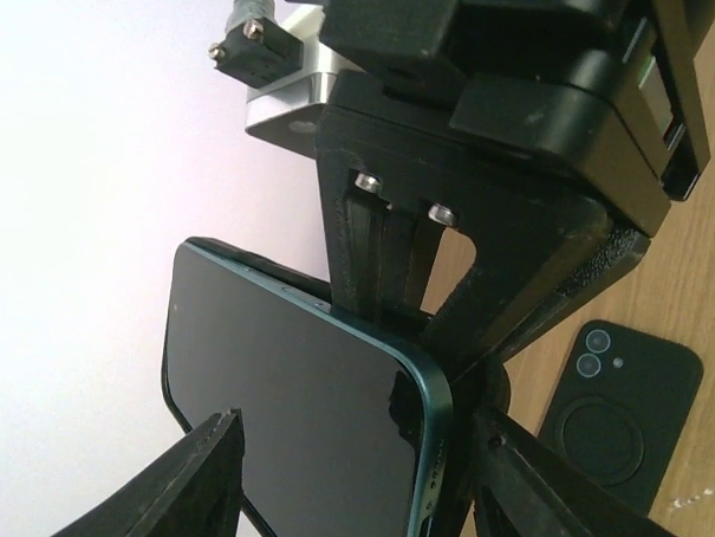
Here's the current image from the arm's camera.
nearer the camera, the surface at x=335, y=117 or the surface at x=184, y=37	the surface at x=335, y=117
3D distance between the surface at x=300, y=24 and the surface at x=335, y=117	4.8 cm
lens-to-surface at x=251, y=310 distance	14.5 cm
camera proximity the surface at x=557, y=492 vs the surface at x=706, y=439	the surface at x=557, y=492
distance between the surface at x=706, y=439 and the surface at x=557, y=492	28.3 cm
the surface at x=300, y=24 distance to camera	13.5 cm
